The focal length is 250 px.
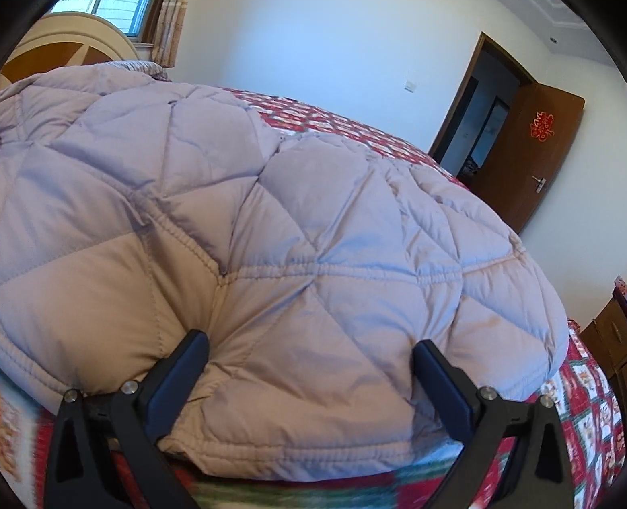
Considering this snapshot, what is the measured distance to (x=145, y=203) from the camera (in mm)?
98

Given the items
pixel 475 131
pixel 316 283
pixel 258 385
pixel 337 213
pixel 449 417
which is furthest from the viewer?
pixel 475 131

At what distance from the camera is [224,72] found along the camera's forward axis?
1574mm

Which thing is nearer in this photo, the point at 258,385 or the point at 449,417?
the point at 449,417

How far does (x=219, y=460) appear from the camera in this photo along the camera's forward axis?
61 mm

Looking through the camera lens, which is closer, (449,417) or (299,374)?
(449,417)

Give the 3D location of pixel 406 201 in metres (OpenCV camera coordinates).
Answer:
(0.066, -0.038, 0.165)

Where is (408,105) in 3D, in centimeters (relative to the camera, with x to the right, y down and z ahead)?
(84.4, -135.0, 180.1)

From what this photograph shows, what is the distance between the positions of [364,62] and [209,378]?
2299 millimetres

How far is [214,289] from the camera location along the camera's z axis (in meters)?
0.113

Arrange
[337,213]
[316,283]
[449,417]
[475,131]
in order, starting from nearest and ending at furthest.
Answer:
1. [449,417]
2. [316,283]
3. [337,213]
4. [475,131]

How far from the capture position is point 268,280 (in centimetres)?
11.0

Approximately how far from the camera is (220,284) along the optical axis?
0.115m

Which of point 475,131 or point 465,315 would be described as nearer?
point 465,315

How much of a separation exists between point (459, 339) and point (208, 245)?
0.454 ft

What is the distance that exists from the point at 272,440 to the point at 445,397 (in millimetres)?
64

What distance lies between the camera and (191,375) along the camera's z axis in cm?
8.0

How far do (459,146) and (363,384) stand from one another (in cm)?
448.3

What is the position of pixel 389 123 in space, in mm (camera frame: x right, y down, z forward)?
(680, -1185, 1917)

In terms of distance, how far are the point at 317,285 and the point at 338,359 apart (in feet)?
0.112

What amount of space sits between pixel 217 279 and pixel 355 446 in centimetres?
9.8

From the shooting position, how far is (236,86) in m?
1.680

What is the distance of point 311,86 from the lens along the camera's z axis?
5.668 feet
